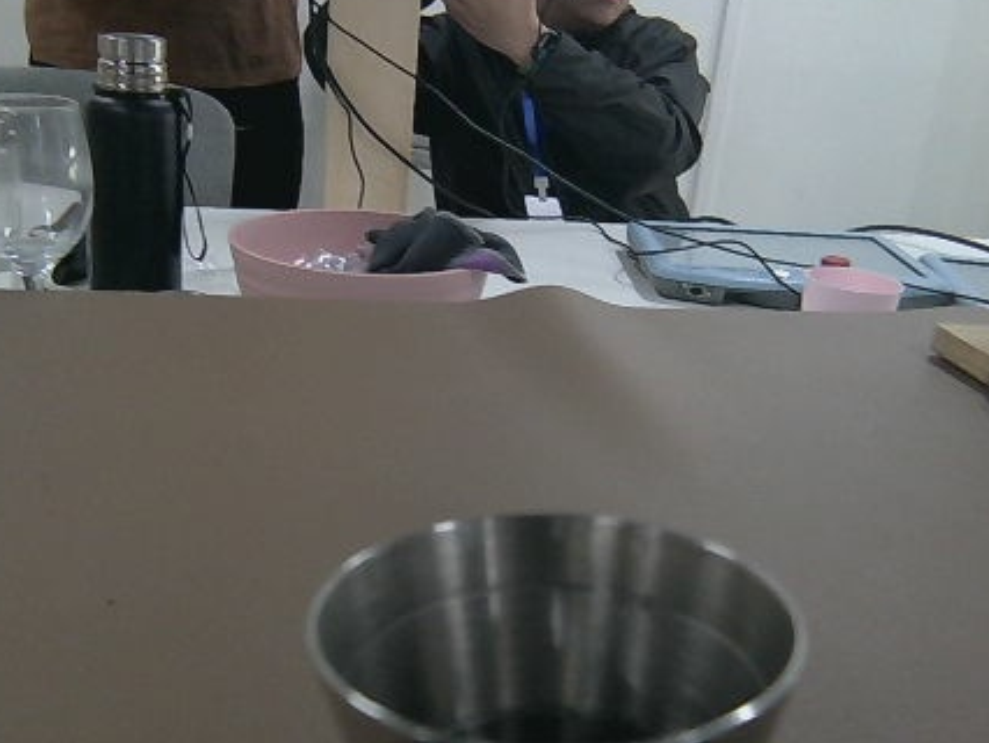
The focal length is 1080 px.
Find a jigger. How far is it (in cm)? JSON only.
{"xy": [560, 686], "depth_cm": 11.6}
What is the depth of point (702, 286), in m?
1.053
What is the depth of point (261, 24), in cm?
151.7
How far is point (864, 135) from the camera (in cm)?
274.5
